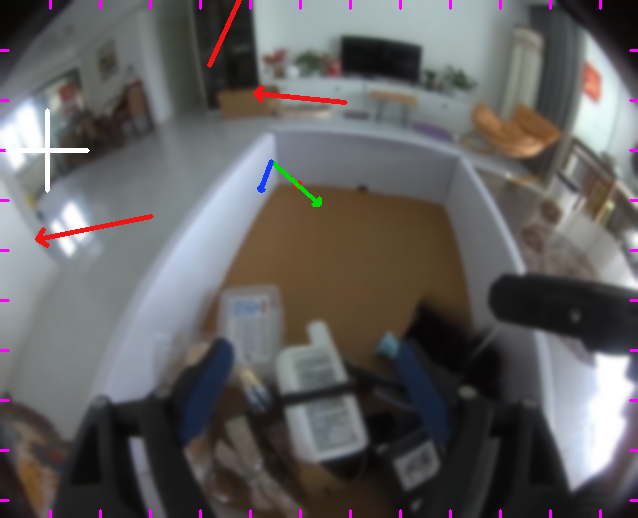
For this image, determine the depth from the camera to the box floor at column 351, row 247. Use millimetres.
About 301mm.
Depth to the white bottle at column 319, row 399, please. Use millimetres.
About 160mm.
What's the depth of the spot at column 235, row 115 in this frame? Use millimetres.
About 2254mm.
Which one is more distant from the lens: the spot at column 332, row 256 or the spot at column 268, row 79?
The spot at column 268, row 79.
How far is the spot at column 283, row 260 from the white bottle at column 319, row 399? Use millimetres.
About 172mm.
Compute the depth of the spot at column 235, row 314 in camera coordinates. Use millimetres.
About 226mm.
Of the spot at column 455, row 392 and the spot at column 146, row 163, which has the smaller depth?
The spot at column 455, row 392.
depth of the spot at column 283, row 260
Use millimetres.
About 290mm.
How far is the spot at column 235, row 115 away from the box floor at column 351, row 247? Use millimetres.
About 2812mm.
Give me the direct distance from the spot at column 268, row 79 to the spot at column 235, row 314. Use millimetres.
About 3071mm.
